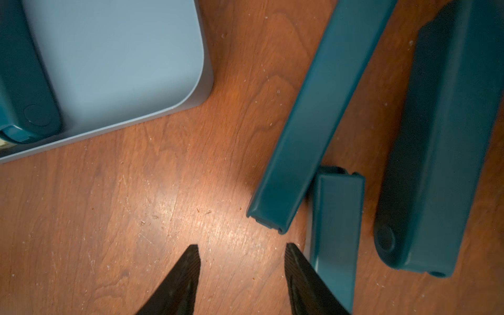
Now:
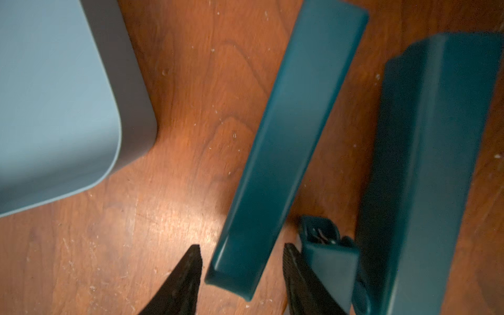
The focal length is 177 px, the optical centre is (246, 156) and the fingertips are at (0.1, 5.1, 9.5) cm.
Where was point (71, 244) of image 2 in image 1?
[129, 181]
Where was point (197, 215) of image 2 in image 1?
[239, 162]
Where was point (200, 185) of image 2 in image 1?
[244, 135]
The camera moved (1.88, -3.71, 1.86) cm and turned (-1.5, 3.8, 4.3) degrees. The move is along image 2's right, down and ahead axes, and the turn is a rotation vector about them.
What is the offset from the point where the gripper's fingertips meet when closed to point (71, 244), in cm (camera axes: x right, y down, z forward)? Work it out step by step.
Match in image 1: (129, 181)
Lens distortion: small
With the camera's turn undone = (129, 181) rotated by (1.5, -3.8, -4.3) degrees = (114, 187)
Disparity in y = 187 − 244 = -57 px
Pixels from centre = 187 − 156 = 31 px
Depth = (focal length × move down − pixels from centre × move ahead) / disparity = (177 × (-3.71) − 31 × 1.86) / (-57) = (-656.67 − 57.66) / (-57) = -714.33 / (-57) = 12.5 cm
Right of the camera ≈ -12.4 cm
Down from the camera ≈ 5.8 cm
From the fingertips = (right, down, depth) − fingertips = (-12.4, 5.8, 12.5) − (0.1, 5.1, 9.5) = (-12.5, 0.7, 3.0) cm
Would closing now pinch that exact spot? no
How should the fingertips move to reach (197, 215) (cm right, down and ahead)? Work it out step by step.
Match in image 1: (239, 162)
Lens distortion: small
With the camera's turn undone = (239, 162) rotated by (1.5, -3.8, -4.3) degrees = (228, 158)
Disparity in y = 158 − 215 = -57 px
Pixels from centre = 158 − 156 = 2 px
Depth = (focal length × move down − pixels from centre × move ahead) / disparity = (177 × (-3.71) − 2 × 1.86) / (-57) = (-656.67 − 3.72) / (-57) = -660.39 / (-57) = 11.6 cm
Right of the camera ≈ -3.2 cm
Down from the camera ≈ 3.6 cm
From the fingertips = (right, down, depth) − fingertips = (-3.2, 3.6, 11.6) − (0.1, 5.1, 9.5) = (-3.3, -1.5, 2.1) cm
Would closing now pinch that exact spot? no
